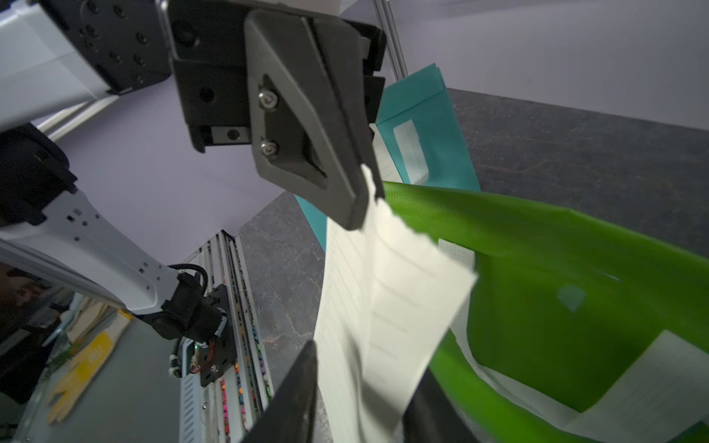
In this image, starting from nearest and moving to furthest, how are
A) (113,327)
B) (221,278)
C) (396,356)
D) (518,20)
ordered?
(396,356)
(518,20)
(221,278)
(113,327)

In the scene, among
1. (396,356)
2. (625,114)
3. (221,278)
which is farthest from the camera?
(221,278)

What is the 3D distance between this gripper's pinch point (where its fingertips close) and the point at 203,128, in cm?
11.1

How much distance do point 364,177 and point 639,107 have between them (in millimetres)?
548

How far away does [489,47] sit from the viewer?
0.523m

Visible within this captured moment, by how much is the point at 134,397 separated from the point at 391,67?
0.994 meters

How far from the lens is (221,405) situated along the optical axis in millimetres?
407

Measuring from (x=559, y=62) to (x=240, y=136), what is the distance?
0.562 meters

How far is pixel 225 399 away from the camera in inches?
16.22

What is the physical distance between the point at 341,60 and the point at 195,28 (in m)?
0.050

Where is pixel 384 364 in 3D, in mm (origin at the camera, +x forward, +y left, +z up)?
(66, -7, -37)

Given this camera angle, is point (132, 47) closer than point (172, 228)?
Yes

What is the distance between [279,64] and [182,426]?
1.864 ft

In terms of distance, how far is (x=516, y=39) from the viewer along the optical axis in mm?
471

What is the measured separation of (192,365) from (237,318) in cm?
10.1

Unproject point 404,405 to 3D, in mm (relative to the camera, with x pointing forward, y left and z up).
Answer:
(63, -12, -45)

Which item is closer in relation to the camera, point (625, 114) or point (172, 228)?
point (625, 114)

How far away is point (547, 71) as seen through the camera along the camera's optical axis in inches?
18.02

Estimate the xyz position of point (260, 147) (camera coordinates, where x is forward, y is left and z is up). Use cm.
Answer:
(10.5, 4.1, 2.7)

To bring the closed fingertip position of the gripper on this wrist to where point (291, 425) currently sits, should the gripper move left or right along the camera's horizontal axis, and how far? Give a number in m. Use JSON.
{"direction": "left", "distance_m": 0.018}

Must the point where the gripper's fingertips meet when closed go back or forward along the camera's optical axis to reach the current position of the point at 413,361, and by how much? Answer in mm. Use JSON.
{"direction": "back", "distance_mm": 34}

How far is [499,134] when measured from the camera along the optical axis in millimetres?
500

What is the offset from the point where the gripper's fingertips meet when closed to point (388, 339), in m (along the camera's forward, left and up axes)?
(-0.031, -0.008, 0.021)

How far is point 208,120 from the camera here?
10.2 cm

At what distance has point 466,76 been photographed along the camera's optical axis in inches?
24.08

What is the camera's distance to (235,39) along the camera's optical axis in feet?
0.297
